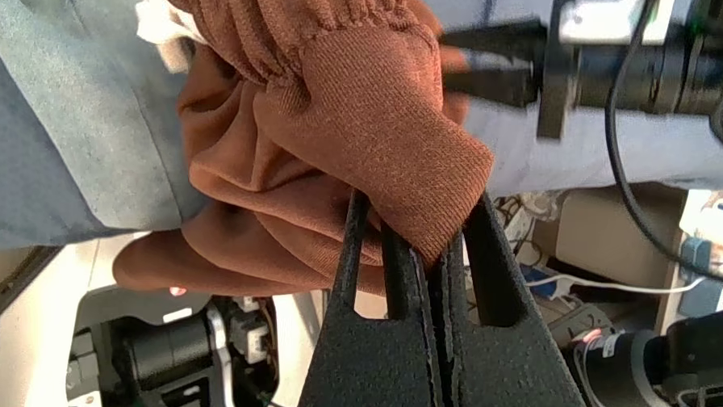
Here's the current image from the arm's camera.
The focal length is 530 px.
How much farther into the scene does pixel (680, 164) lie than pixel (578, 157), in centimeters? Close to 24.5 cm.
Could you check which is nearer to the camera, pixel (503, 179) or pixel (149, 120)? Pixel (149, 120) is the nearer one.
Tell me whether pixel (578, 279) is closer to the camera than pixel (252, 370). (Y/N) N.
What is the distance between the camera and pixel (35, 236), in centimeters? 38.3 cm.
